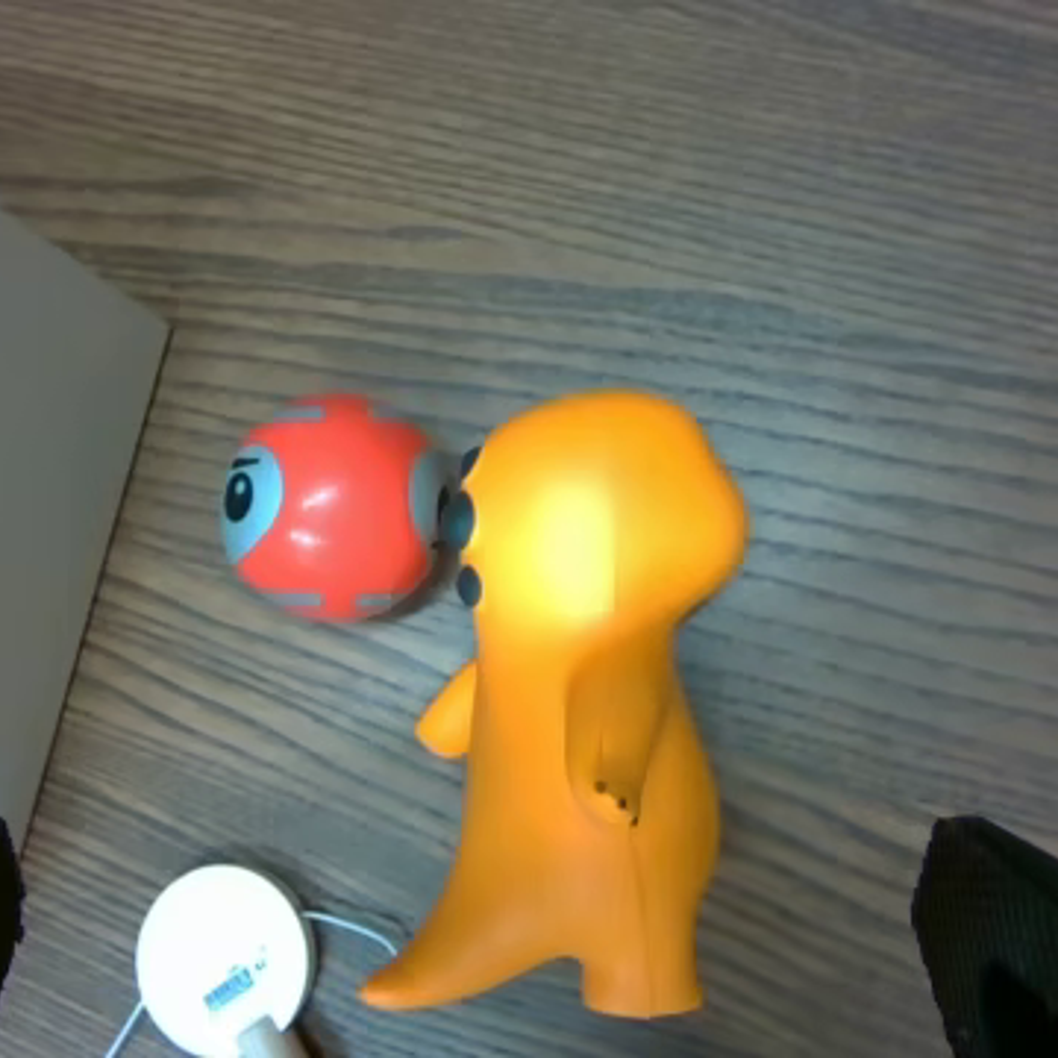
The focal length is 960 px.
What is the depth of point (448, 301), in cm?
28.4
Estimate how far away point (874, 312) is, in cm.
26.2
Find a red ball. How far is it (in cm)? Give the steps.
Location: (333, 480)
Endpoints: (313, 618), (347, 395)
Apparent span = √((347 - 313)² + (618 - 395)²) = 226 px
Real span ≈ 5.6 cm
Distance from the camera = focal length × real span / apparent span = 960 × 5.6 / 226 = 23.8 cm
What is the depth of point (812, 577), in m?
0.257
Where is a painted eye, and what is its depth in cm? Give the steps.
Location: (257, 480)
Endpoints: (236, 563), (264, 449)
Apparent span = √((264 - 236)² + (563 - 449)²) = 117 px
Real span ≈ 2.9 cm
Distance from the camera = focal length × real span / apparent span = 960 × 2.9 / 117 = 23.8 cm
